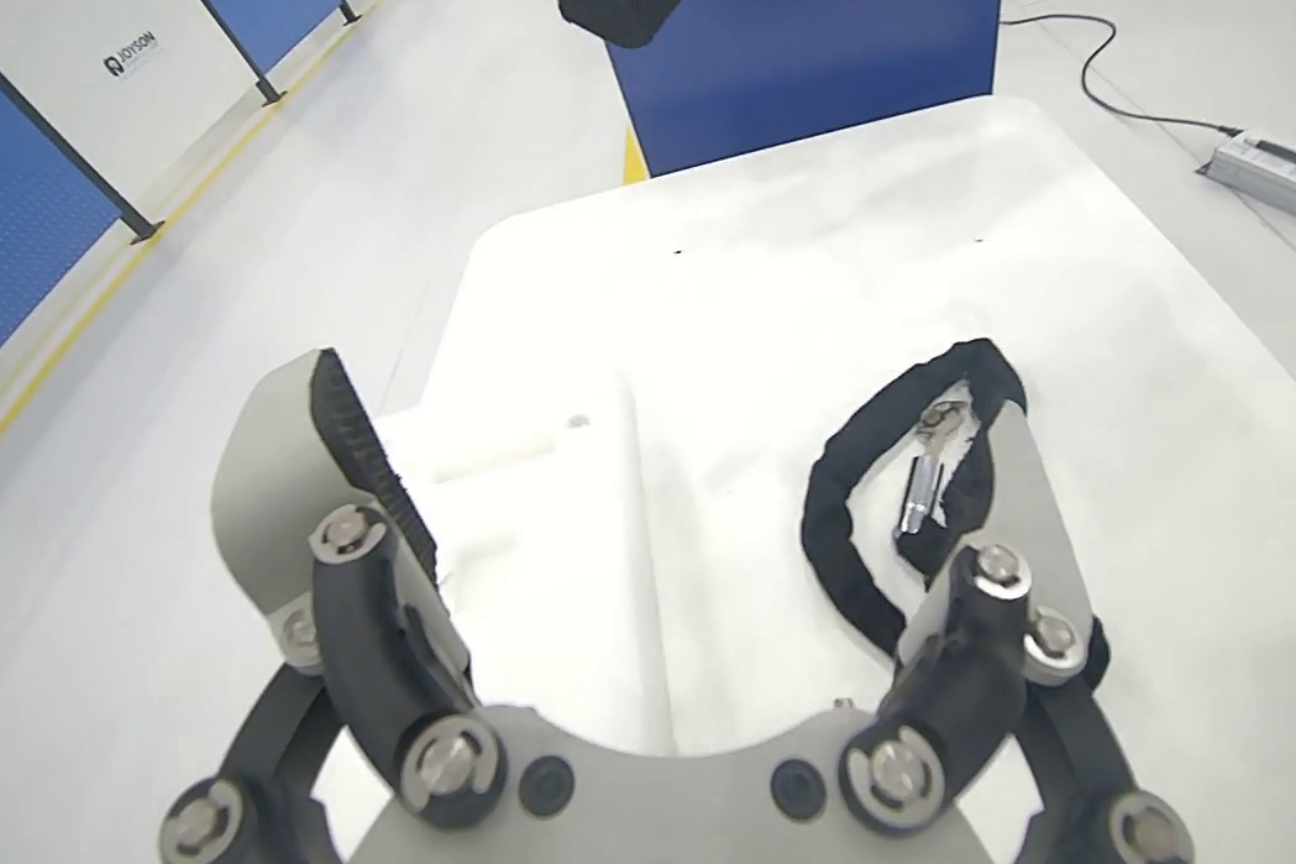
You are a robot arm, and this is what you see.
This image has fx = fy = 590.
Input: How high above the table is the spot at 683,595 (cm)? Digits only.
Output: 0.0
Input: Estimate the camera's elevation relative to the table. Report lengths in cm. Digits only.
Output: 32.7
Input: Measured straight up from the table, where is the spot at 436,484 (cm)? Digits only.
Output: 3.2
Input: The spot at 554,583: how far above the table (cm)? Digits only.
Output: 3.2
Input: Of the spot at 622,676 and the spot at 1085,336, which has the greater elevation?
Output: spot at 622,676
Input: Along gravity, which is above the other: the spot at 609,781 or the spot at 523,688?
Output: spot at 609,781
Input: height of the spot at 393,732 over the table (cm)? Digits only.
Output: 26.5
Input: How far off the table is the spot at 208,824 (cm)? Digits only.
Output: 26.7
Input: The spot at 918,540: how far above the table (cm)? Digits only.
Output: 1.7
